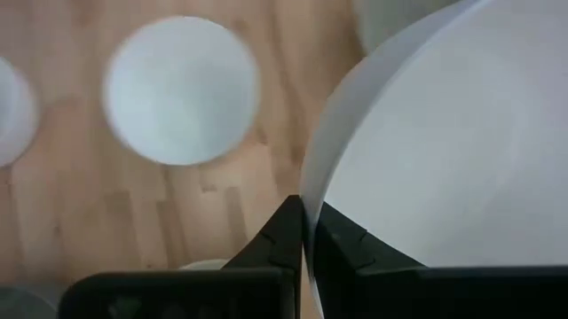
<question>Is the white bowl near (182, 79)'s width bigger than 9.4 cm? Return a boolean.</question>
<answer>True</answer>
